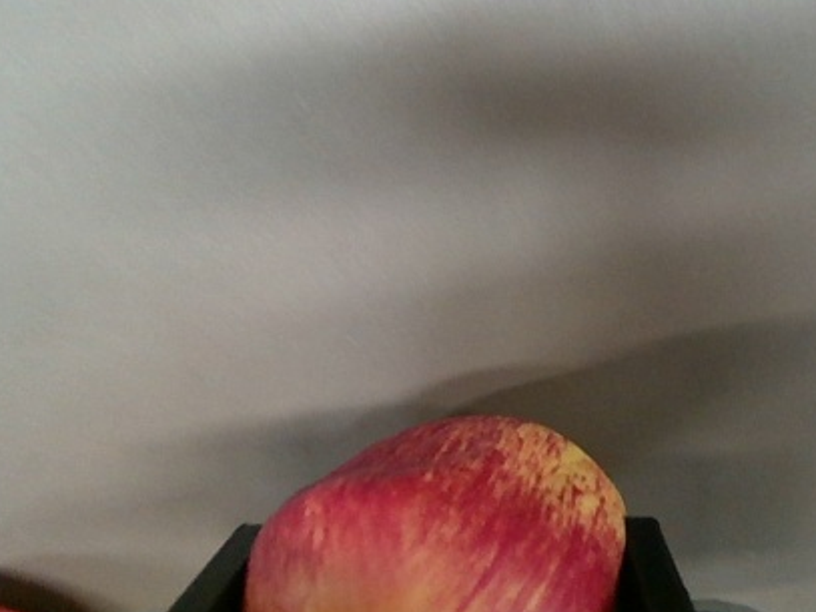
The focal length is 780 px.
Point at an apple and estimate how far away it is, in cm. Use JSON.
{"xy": [432, 590], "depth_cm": 11.3}
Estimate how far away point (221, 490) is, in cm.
18.5
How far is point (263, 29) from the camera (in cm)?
14.6
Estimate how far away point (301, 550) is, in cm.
12.1
